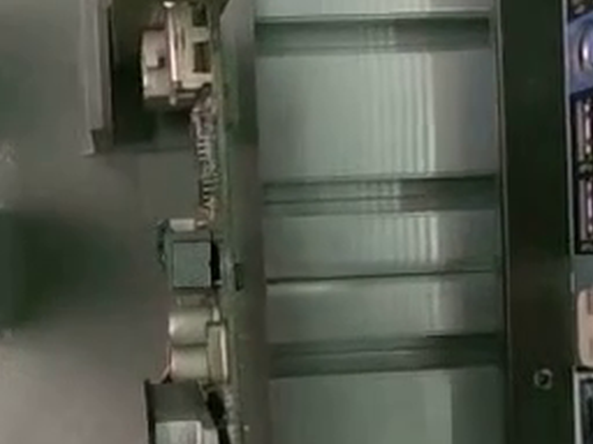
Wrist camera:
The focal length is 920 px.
[request] How far away from the viewer does the surface at <478, 160> sit, in inches?
[reply] 9.3 in.
[request] From the camera's viewpoint, is the surface at <200, 350> closer in than the surface at <89, 364>? (Y/N)
[reply] Y.
[request] Range to the surface at <47, 255>, in inches?
[reply] 8.4 in.
[request] closer one? the surface at <179, 403> / the surface at <246, 116>
[reply] The surface at <179, 403>.
[request] Where along the depth axis is the surface at <246, 151>, counting from the camera, in inches?
[reply] 8.8 in.
[request] Between the surface at <47, 255> and the surface at <246, 116>, how far is it, in inches?
[reply] 2.3 in.
